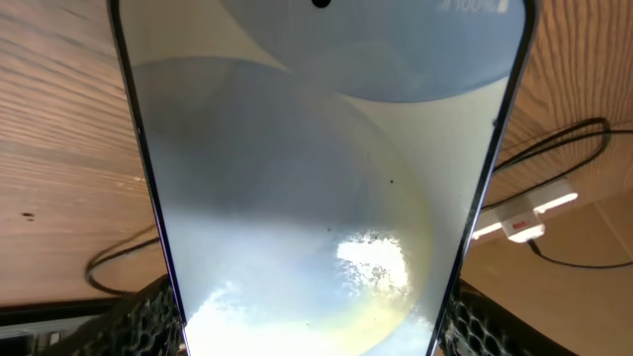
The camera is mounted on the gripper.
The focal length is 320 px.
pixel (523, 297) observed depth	0.800 m
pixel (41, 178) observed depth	0.168 m
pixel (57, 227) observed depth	0.217 m
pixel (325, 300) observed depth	0.086 m
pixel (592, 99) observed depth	0.254 m
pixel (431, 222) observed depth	0.073 m
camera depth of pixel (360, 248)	0.078 m
